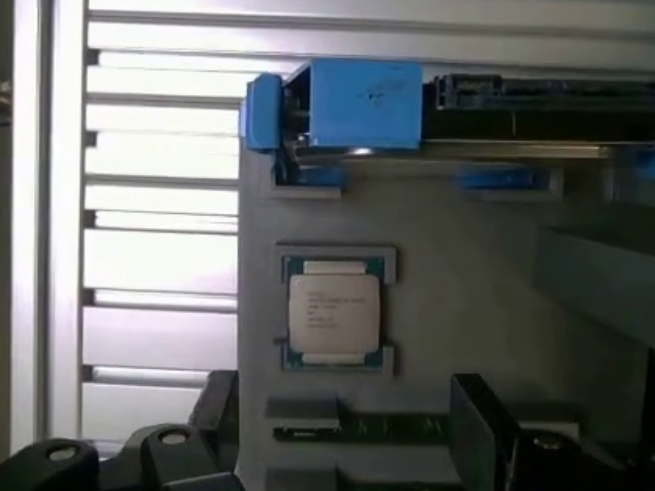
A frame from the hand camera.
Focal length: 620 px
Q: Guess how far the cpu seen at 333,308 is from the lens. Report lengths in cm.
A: 29.0 cm.
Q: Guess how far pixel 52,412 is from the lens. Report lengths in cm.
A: 31.2 cm.
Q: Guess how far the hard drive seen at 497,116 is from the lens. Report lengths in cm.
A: 14.8 cm.
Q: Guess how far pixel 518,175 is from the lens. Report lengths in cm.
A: 27.4 cm.
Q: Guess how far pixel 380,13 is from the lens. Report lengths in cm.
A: 29.4 cm.
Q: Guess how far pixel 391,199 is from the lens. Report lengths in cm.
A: 29.7 cm.
